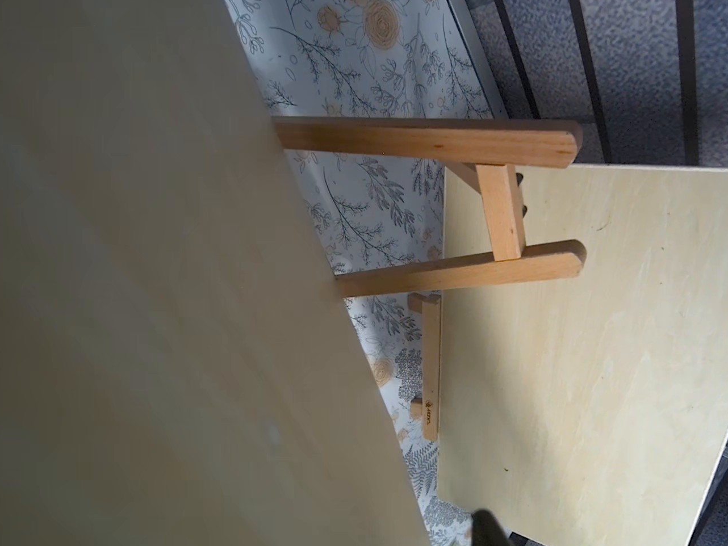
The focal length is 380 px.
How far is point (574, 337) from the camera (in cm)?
39.3
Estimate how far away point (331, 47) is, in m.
0.355
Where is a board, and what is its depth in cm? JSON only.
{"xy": [597, 370], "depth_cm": 39.3}
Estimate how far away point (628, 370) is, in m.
0.379
